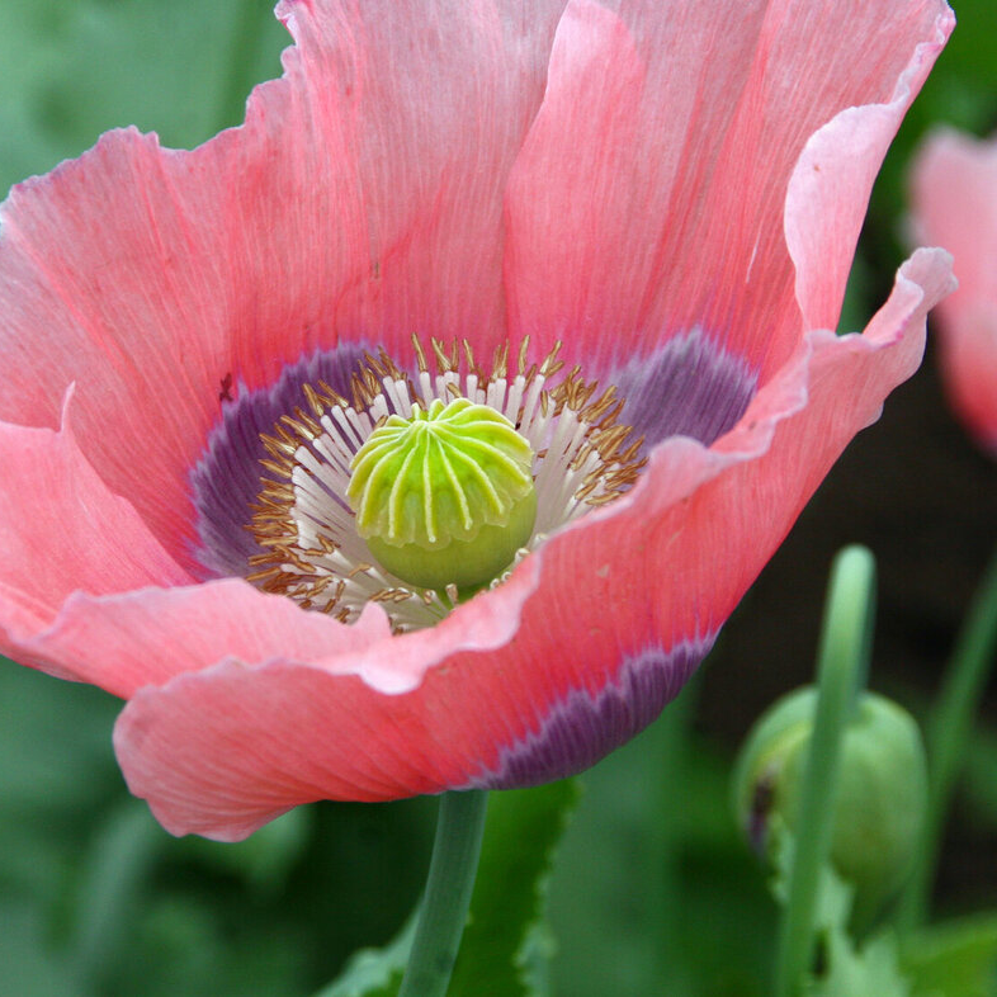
The ring of stamens at column 383, row 391 is how far from the flower stem at column 973, row 683?
(1) 3 cm (2) 9 cm (3) 5 cm (4) 15 cm
4
Straight-line distance, the crinkled petal at column 540, row 614 to the spot at pixel column 1, row 75?
(1) 30 cm (2) 14 cm (3) 63 cm
1
Give the depth of the crinkled petal at column 540, row 614 relative to the camera.
(1) 21 cm (2) 12 cm
1
closest to cam between the flower stem at column 973, row 683 and the spot at pixel column 499, row 464?
(1) the flower stem at column 973, row 683 (2) the spot at pixel column 499, row 464
2
